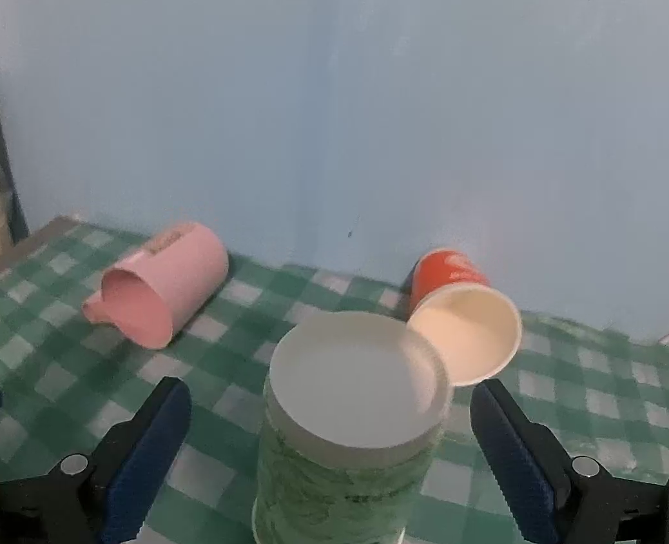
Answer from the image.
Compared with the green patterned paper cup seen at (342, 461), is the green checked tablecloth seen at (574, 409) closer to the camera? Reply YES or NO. NO.
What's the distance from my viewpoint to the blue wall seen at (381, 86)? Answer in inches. 11.6 inches, roughly.
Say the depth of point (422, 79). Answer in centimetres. Depth: 28.4 centimetres.
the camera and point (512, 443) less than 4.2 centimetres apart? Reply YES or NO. NO.
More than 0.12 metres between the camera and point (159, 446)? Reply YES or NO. NO.
